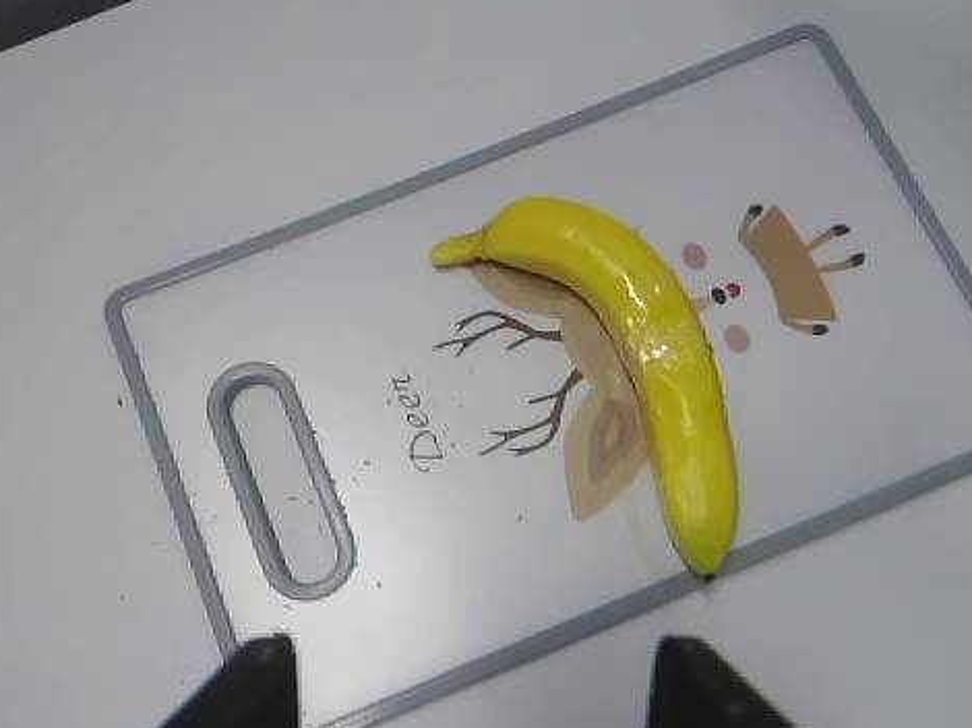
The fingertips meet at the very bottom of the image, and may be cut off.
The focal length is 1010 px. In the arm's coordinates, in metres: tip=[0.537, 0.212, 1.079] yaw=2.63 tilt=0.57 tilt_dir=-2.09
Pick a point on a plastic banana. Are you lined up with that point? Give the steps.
Plastic banana: pixel (561, 240)
Spot straight below the gripper: (457, 676)
Error right in the image ~ 0.040 m
Error up in the image ~ 0.175 m
Image right, in the arm's axes = (cos(yaw), sin(yaw)) = (cos(2.63), sin(2.63)) = (-0.872, 0.490)
Image up, in the arm's axes = (-sin(yaw), cos(yaw)) = (-0.490, -0.872)
Move = error right * image right + error up * image up = 0.040 * (-0.872, 0.490) + 0.175 * (-0.490, -0.872) = (-0.121, -0.133) m
New position = tip + move = (0.537, 0.212) + (-0.121, -0.133) = (0.416, 0.079) m
Distance to move = sqrt((-0.121)**2 + (-0.133)**2) = 0.180 m
Lined up (within 0.02 m)? 0.180 >= 0.02, so no
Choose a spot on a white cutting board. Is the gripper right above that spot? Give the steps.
White cutting board: pixel (478, 575)
Spot straight below the gripper: (457, 676)
Error right in the image ~ 0.008 m
Error up in the image ~ 0.040 m
Image right, in the arm's axes = (cos(yaw), sin(yaw)) = (cos(2.63), sin(2.63)) = (-0.872, 0.490)
Image up, in the arm's axes = (-sin(yaw), cos(yaw)) = (-0.490, -0.872)
Move = error right * image right + error up * image up = 0.008 * (-0.872, 0.490) + 0.040 * (-0.490, -0.872) = (-0.027, -0.031) m
New position = tip + move = (0.537, 0.212) + (-0.027, -0.031) = (0.510, 0.181) m
Distance to move = sqrt((-0.027)**2 + (-0.031)**2) = 0.041 m
Lined up (within 0.02 m)? 0.041 >= 0.02, so no
